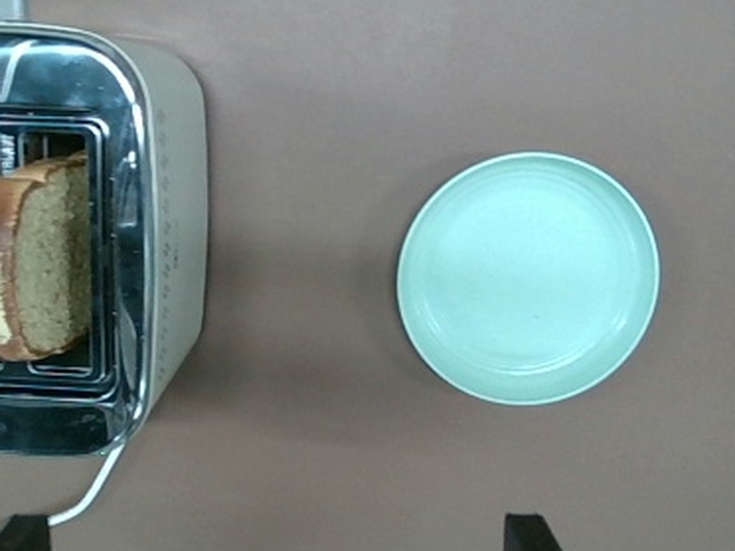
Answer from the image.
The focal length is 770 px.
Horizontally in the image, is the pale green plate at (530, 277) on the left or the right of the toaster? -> right
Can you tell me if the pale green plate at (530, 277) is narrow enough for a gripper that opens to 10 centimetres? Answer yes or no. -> no
